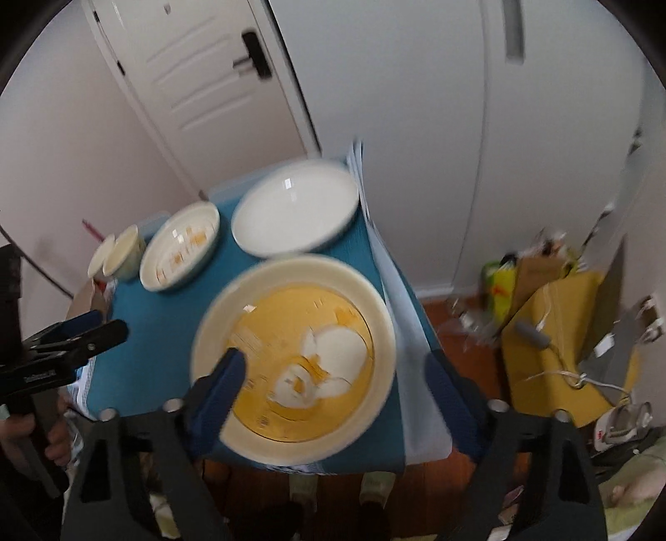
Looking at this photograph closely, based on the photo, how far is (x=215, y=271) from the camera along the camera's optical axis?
34.6 cm

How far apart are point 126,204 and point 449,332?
62.80 inches

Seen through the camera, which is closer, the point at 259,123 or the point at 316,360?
the point at 316,360

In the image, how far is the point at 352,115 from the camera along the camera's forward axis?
0.42 meters

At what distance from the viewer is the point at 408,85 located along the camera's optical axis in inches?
13.91

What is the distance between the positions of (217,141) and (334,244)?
4.190ft

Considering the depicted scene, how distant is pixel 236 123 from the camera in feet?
3.49

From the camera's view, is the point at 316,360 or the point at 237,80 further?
the point at 237,80

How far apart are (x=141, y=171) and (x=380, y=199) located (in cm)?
127.9

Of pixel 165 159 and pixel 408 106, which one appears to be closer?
pixel 408 106

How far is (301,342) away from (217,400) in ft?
0.58

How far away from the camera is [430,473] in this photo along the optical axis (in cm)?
70.3

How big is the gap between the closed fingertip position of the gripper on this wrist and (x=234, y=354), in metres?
0.05

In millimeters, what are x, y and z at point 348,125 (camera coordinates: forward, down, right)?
(438, -318, 31)

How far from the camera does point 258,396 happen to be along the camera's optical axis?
0.767 feet

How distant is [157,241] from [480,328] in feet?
3.38

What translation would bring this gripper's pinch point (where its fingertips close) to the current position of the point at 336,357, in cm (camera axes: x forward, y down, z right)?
(10.5, 3.2, 0.3)

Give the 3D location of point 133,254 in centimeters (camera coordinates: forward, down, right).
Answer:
(36.6, -5.5, -36.9)

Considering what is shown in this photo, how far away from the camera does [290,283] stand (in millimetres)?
276

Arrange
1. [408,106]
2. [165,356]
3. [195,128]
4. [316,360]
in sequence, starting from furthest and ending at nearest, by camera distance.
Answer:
[195,128] → [408,106] → [165,356] → [316,360]

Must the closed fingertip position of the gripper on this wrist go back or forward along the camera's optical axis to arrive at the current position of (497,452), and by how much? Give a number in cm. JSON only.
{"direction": "back", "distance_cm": 8.4}

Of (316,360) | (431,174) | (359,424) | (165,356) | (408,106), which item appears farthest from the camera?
(431,174)

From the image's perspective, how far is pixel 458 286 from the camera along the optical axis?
3.185ft

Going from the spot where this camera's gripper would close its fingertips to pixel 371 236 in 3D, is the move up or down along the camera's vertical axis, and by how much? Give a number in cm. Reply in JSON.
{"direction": "up", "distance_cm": 9.0}

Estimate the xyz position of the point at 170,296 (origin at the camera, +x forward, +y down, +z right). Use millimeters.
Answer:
(347, 18, -256)

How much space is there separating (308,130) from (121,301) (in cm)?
51.0

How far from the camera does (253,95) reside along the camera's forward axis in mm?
940
